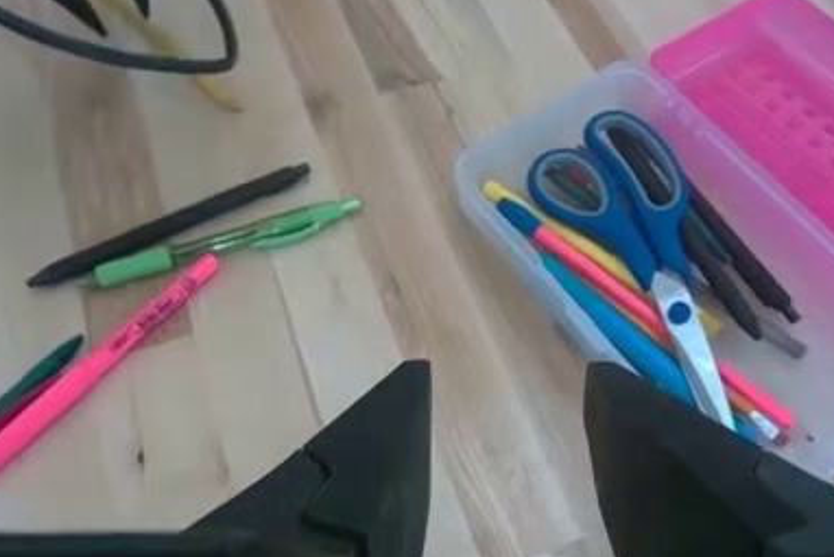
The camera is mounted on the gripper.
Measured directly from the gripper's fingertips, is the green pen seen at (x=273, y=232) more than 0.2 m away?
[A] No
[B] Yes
[B]
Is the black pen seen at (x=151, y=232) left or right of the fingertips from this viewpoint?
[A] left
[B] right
[A]
